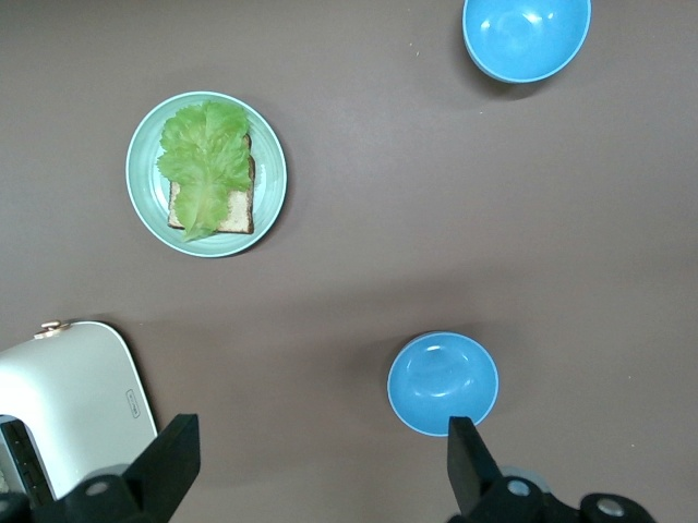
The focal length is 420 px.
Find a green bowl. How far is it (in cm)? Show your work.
Location: (148, 187)
Endpoints: (206, 92), (206, 256)
Span in pixels = 256 - 92 = 164 px
True span ≈ 19.9 cm
Distance = focal length * true span / span in pixels = 420 * 19.9 / 164 = 51.0 cm
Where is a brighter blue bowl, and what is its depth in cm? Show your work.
Location: (519, 40)
Endpoints: (466, 41), (582, 41)
Span in pixels = 582 - 466 = 116 px
True span ≈ 12.5 cm
Distance = focal length * true span / span in pixels = 420 * 12.5 / 116 = 45.3 cm
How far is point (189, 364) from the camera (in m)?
0.580
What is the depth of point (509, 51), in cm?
49.8
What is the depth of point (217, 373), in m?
0.581
